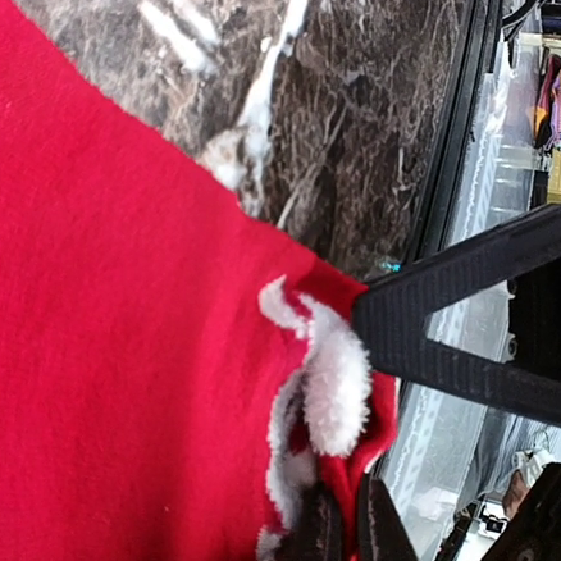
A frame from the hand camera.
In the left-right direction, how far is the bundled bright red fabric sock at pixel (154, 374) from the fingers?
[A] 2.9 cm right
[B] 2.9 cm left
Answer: [B]
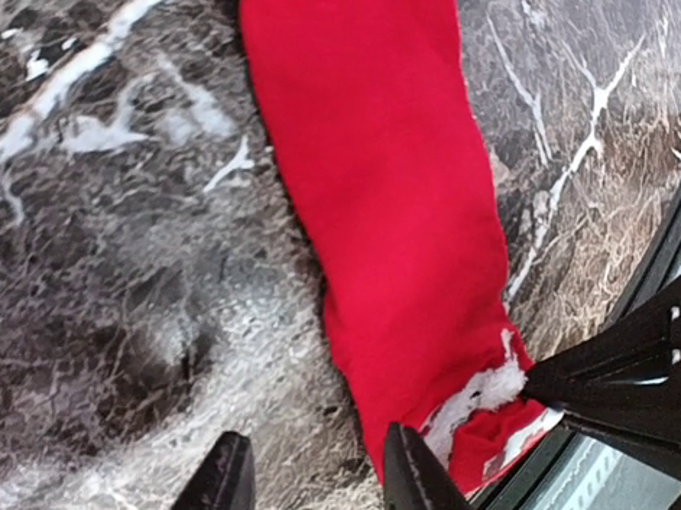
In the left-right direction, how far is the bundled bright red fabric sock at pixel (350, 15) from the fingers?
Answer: 1.0 cm right
